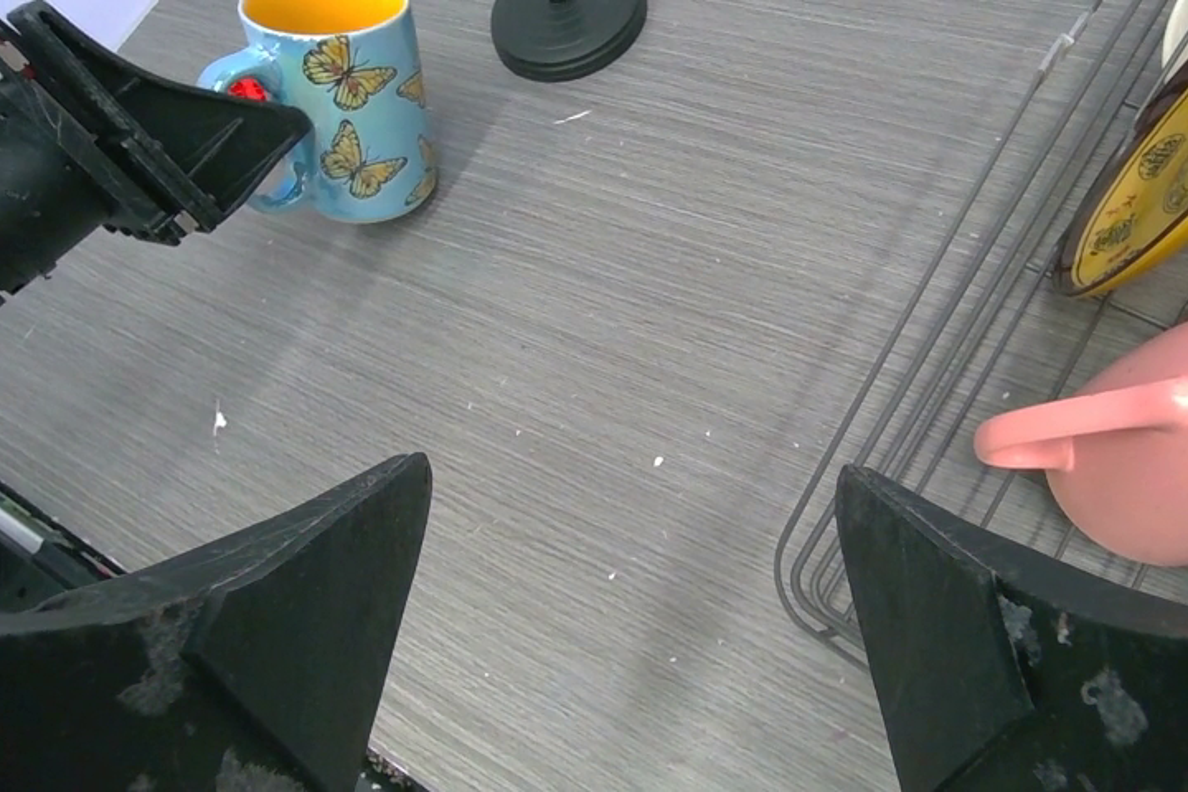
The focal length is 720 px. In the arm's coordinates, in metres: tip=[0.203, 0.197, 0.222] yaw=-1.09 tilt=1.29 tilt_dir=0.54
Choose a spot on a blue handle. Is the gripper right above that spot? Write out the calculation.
Blue handle: pixel (249, 61)
Spot straight below the gripper: (735, 604)
Gap right in the picture ≈ -0.212 m
Gap up in the picture ≈ 0.248 m
Picture right, in the arm's axes = (cos(yaw), sin(yaw)) = (cos(-1.09), sin(-1.09)) = (0.462, -0.887)
Picture up, in the arm's axes = (-sin(yaw), cos(yaw)) = (0.887, 0.462)
Move = gap right × picture right + gap up × picture up = -0.212 × (0.462, -0.887) + 0.248 × (0.887, 0.462) = (0.122, 0.303) m
Target = tip + move = (0.203, 0.197) + (0.122, 0.303) = (0.325, 0.500) m
Distance to move = √(0.122² + 0.303²) = 0.327 m
Lined up (within 0.02 m)? 0.327 ≥ 0.02, so no
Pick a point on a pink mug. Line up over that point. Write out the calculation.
Pink mug: pixel (1183, 454)
Spot straight below the gripper: (735, 604)
Gap right in the picture ≈ 0.153 m
Gap up in the picture ≈ 0.027 m
Picture right, in the arm's axes = (cos(yaw), sin(yaw)) = (cos(-1.09), sin(-1.09)) = (0.462, -0.887)
Picture up, in the arm's axes = (-sin(yaw), cos(yaw)) = (0.887, 0.462)
Move = gap right × picture right + gap up × picture up = 0.153 × (0.462, -0.887) + 0.027 × (0.887, 0.462) = (0.095, -0.123) m
Target = tip + move = (0.203, 0.197) + (0.095, -0.123) = (0.298, 0.074) m
Distance to move = √(0.095² + (-0.123)²) = 0.155 m
Lined up before the move (within 0.02 m)? 0.155 ≥ 0.02, so no
